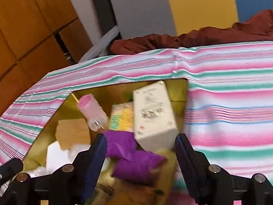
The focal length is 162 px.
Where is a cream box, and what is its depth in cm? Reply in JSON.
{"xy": [153, 113], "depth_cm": 21.2}
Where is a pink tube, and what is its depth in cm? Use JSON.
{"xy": [92, 111], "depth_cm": 27.8}
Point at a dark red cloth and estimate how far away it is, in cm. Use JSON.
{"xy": [223, 32], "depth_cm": 39.7}
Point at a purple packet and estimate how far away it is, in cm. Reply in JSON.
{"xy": [133, 159], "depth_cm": 18.9}
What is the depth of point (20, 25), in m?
0.80
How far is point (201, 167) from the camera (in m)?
0.08
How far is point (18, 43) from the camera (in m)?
0.80
